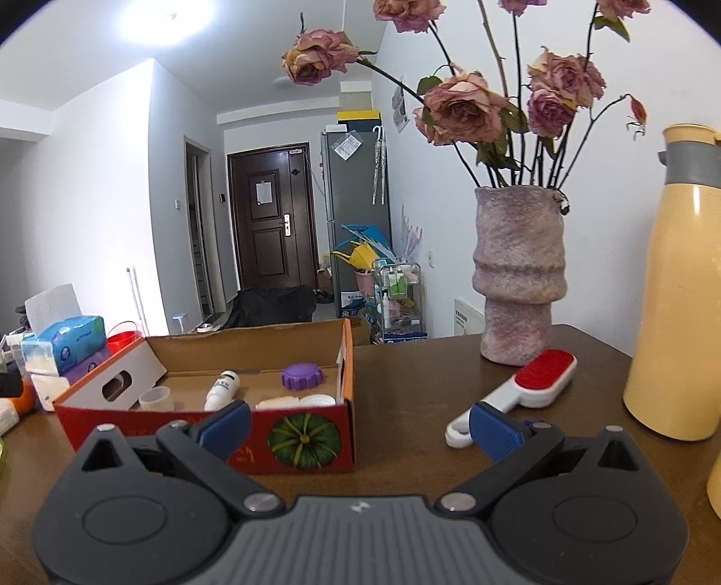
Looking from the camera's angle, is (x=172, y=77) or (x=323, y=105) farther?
(x=323, y=105)

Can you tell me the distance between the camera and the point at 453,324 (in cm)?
151.3

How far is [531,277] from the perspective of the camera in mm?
372

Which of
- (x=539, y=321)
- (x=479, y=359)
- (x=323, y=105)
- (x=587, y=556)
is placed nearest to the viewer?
(x=587, y=556)

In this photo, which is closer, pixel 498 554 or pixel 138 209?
pixel 498 554

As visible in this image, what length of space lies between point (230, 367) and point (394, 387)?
24.0cm

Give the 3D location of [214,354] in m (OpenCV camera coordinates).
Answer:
(-0.218, 0.045, 0.458)

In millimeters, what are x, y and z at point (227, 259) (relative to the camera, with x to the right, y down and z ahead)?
(-1796, -857, 4147)

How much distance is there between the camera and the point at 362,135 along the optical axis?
2604mm

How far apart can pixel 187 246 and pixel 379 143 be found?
2.099 meters

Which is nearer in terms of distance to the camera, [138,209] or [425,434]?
[425,434]

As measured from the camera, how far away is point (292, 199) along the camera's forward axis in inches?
169.55

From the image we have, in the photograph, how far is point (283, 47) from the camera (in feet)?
7.263

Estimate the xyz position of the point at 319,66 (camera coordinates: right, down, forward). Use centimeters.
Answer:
(-4.1, -24.4, 24.7)

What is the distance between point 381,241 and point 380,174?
71.9cm

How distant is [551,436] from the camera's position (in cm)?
7.8

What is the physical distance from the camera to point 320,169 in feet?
13.773

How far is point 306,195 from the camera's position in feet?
14.145

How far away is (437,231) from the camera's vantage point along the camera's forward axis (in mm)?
1603

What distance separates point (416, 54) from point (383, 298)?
145.9 centimetres

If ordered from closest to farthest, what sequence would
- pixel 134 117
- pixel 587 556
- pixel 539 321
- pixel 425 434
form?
pixel 587 556 → pixel 425 434 → pixel 539 321 → pixel 134 117

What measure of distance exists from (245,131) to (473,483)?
497.9cm

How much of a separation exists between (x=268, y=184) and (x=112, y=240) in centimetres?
250.0
